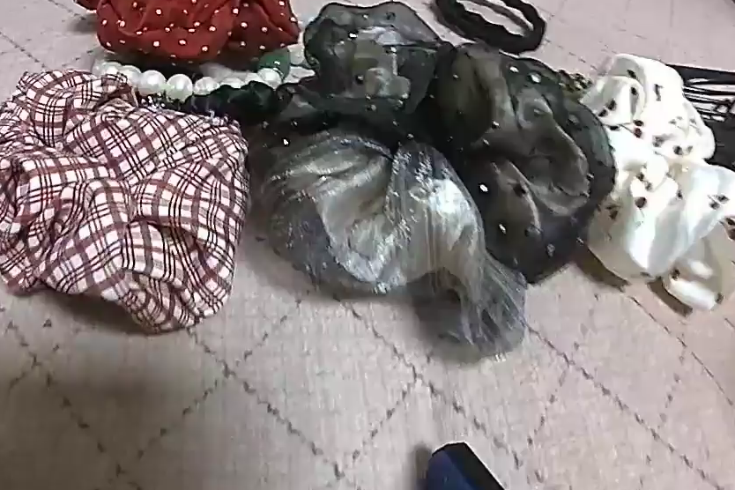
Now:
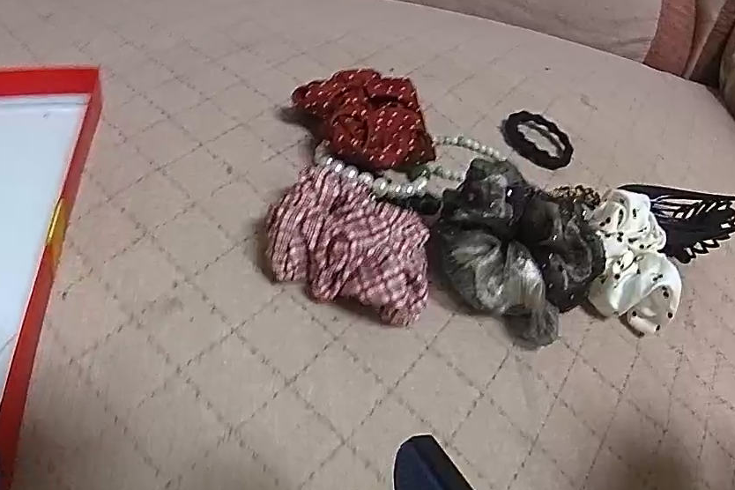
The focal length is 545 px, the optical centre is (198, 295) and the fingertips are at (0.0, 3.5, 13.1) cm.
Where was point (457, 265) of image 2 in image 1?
[279, 199]
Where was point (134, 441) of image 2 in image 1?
out of view
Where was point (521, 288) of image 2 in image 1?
[431, 237]
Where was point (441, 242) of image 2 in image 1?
[267, 164]
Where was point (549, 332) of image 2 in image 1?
[500, 325]
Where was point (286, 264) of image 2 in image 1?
out of view
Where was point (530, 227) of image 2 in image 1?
[455, 119]
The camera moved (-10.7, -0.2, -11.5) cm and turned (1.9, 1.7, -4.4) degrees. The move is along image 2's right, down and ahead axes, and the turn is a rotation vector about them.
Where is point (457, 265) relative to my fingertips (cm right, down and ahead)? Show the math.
In image 1: (279, 199)
Lens distortion: too large to triangulate
Depth by eye ≈ 24.4 cm
Right of the camera ≈ 12.6 cm
Down from the camera ≈ -1.5 cm
From the fingertips = (right, down, depth) − fingertips = (12.6, -1.5, 24.4) − (0.0, 3.5, 13.1) = (12.6, -5.0, 11.3) cm
Between the fingers? no
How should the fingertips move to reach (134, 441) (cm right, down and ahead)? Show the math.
In image 1: out of view, so can't triangulate
Depth by eye ≈ 20.8 cm
Right of the camera = (x − centre x) × depth ÷ focal length = (134 − 198) × 20.8 ÷ 545 = -2.4 cm
Down from the camera = (y − centre y) × depth ÷ focal length = (441 − 295) × 20.8 ÷ 545 = 5.6 cm
From the fingertips = (right, down, depth) − fingertips = (-2.4, 5.6, 20.8) − (0.0, 3.5, 13.1) = (-2.4, 2.1, 7.7) cm
Between the fingers? no
